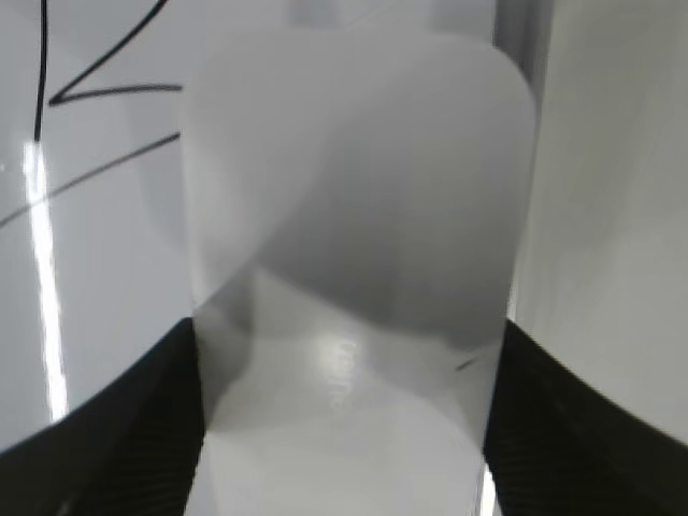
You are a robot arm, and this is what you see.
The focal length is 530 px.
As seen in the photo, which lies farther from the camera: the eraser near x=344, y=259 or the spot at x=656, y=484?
eraser near x=344, y=259
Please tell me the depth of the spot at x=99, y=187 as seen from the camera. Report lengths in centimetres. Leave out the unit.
18.7
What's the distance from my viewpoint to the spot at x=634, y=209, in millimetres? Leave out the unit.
184
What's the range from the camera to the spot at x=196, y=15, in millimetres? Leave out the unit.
171
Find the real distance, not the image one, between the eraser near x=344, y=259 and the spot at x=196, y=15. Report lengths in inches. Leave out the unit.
4.5
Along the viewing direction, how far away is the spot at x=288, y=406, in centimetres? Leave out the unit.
11.0
